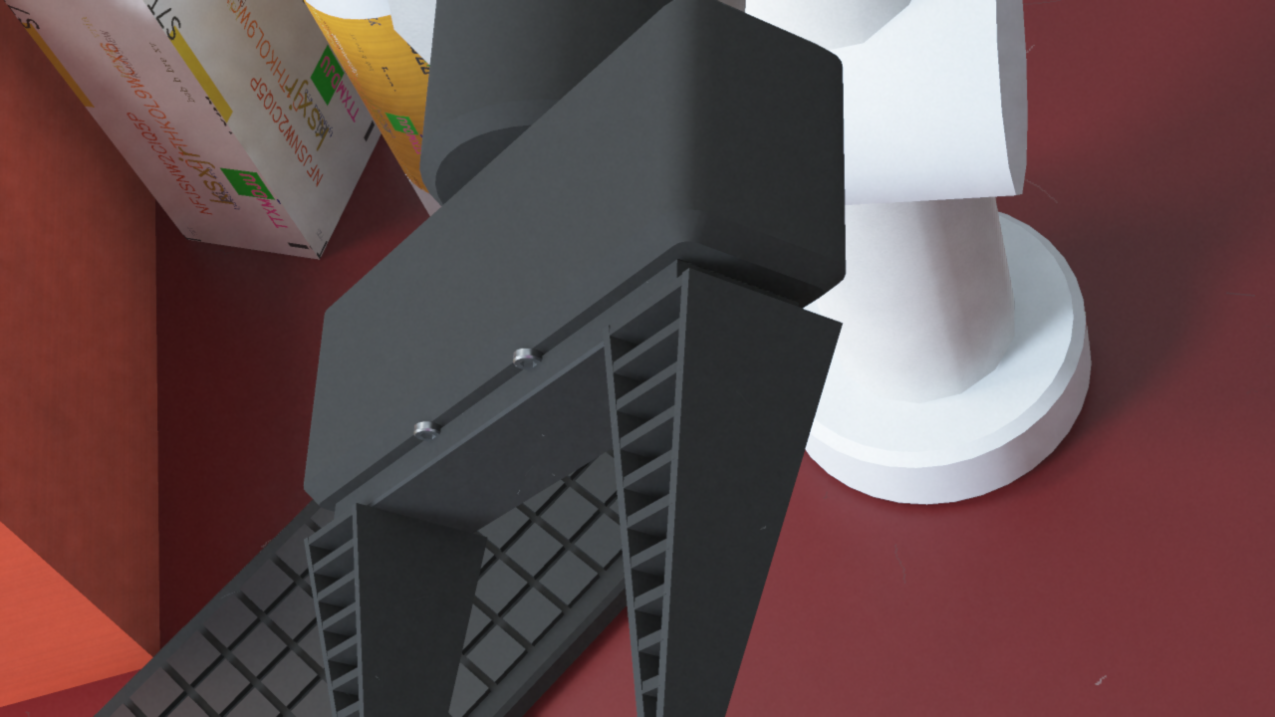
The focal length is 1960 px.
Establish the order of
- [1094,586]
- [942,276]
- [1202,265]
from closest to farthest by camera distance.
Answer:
[942,276] → [1094,586] → [1202,265]

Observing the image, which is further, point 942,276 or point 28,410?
point 28,410

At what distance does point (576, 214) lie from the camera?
29.8 centimetres

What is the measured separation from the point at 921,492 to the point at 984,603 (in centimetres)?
4.6

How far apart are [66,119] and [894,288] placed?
0.38m

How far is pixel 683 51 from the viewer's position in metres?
0.28

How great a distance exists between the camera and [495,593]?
0.72 m

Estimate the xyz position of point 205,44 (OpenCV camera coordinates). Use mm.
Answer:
(-167, -122, 759)

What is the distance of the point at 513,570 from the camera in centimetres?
72.8

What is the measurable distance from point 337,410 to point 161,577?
0.45 metres

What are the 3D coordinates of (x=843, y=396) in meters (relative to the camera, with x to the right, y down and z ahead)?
(0.074, 0.014, 0.706)

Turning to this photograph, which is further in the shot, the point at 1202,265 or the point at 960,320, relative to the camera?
the point at 1202,265

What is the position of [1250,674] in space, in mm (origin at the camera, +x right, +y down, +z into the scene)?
(203, 105, 648)

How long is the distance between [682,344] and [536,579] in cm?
46.6

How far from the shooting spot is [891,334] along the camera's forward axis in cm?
66.2

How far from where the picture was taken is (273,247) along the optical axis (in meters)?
0.86

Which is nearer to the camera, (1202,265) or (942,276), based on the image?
(942,276)

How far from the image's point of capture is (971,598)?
2.261 ft

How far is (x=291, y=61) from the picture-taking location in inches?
32.03

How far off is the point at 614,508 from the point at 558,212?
43.2cm

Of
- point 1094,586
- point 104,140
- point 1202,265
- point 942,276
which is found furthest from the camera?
point 104,140

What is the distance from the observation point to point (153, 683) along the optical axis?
74.0 centimetres

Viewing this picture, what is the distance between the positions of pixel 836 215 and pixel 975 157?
0.28 metres
